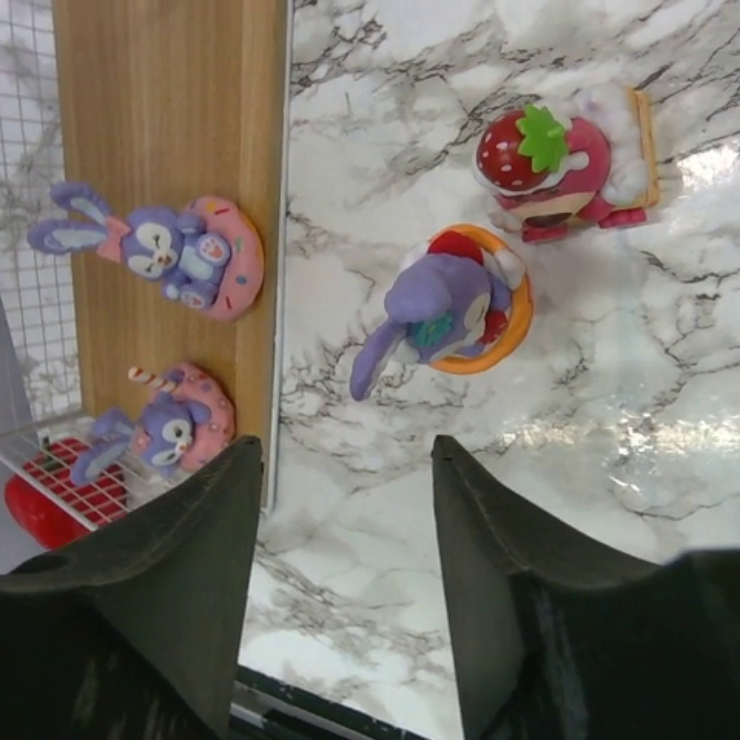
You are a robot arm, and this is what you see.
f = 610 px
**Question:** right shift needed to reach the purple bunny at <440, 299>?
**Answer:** yes

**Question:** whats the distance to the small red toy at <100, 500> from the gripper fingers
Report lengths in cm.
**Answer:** 36 cm

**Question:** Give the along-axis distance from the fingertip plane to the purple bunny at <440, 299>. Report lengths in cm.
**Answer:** 4 cm

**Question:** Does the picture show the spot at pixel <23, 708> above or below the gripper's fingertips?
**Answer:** below

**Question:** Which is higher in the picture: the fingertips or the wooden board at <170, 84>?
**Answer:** the wooden board at <170, 84>

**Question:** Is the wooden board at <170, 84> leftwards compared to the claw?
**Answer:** yes

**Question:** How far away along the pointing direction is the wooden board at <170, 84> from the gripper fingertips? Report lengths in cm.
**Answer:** 24 cm

